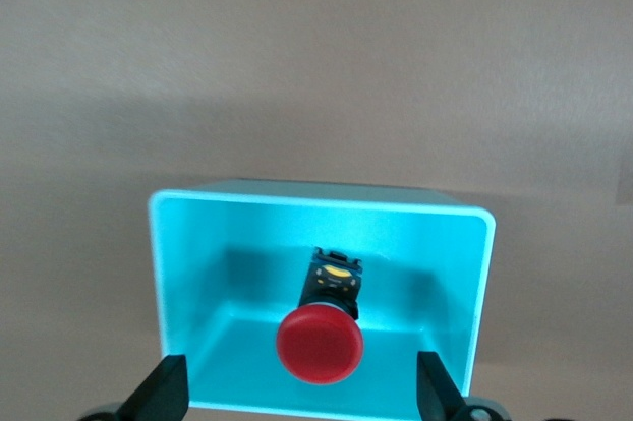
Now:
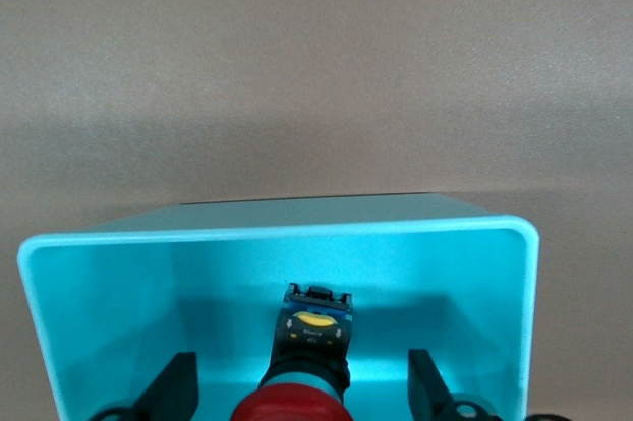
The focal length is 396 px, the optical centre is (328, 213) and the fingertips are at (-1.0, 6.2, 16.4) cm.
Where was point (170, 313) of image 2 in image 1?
[221, 261]
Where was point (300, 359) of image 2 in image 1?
[326, 295]
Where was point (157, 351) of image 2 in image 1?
[211, 290]
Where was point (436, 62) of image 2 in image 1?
[443, 91]
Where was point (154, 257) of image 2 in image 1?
[217, 215]
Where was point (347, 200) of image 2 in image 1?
[367, 188]
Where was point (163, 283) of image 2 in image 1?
[219, 236]
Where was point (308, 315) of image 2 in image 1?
[332, 268]
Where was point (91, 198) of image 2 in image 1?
[169, 167]
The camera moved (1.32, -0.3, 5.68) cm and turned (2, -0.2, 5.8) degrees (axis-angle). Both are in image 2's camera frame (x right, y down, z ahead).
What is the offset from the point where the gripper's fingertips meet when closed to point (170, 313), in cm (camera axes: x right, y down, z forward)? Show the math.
In image 1: (221, 261)
Lens distortion: small
Without the rotation = (221, 261) rotated by (-2, 0.2, -5.8) degrees = (228, 286)
Shift in x = 228 - 170 = 58 px
Pixels from centre = 228 - 328 = -100 px
Depth = (focal length * move right - pixels from centre * move ahead) / shift = (396 * 1.32 - (-100) * 5.68) / 58 = (522.72 - (-568)) / 58 = 1090.72 / 58 = 18.8 cm
Right of the camera = (x - centre x) * depth / focal length = (170 - 328) * 18.8 / 396 = -7.5 cm
Down from the camera = (y - centre y) * depth / focal length = (313 - 213) * 18.8 / 396 = 4.7 cm
From the fingertips = (right, down, depth) - fingertips = (-7.5, 4.7, 18.8) - (-1.0, 6.2, 16.4) = (-6.5, -1.5, 2.4) cm
If I closed now, would that point be between the fingertips? no
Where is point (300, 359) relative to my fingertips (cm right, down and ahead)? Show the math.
In image 1: (326, 295)
Lens distortion: small
Without the rotation = (326, 295) rotated by (-2, 0.2, -5.8) degrees = (336, 309)
Shift in y = 309 - 359 = -50 px
Pixels from centre = 309 - 213 = 96 px
Depth = (focal length * move down - pixels from centre * move ahead) / shift = (396 * (-0.3) - 96 * 5.68) / (-50) = (-118.8 - 545.28) / (-50) = -664.08 / (-50) = 13.3 cm
Right of the camera = (x - centre x) * depth / focal length = (300 - 328) * 13.3 / 396 = -0.9 cm
Down from the camera = (y - centre y) * depth / focal length = (359 - 213) * 13.3 / 396 = 4.9 cm
From the fingertips = (right, down, depth) - fingertips = (-0.9, 4.9, 13.3) - (-1.0, 6.2, 16.4) = (0.1, -1.3, -3.1) cm
If I closed now, would that point be between the fingertips? maybe
